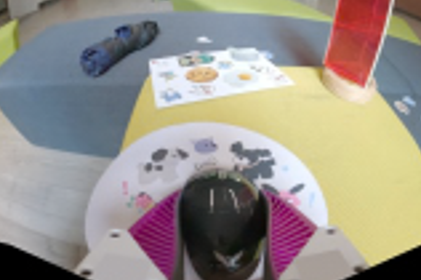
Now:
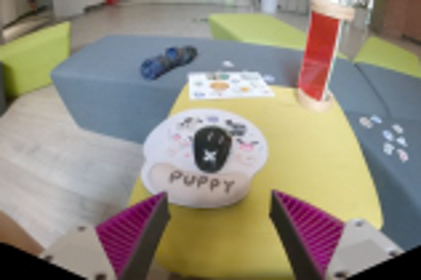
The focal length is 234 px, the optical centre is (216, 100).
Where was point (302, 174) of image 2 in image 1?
[381, 226]
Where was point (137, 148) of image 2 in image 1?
[99, 164]
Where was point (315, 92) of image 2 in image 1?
[358, 73]
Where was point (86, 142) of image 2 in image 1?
[41, 163]
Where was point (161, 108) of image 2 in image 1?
[117, 115]
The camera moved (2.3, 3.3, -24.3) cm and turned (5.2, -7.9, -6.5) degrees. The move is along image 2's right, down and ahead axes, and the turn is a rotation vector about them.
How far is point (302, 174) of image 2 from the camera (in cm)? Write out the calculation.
In image 1: (381, 226)
Lens distortion: too large to triangulate
Depth by eye ≈ 36.8 cm
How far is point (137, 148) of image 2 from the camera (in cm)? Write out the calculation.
In image 1: (99, 164)
Lens distortion: too large to triangulate
Depth by eye ≈ 98.7 cm
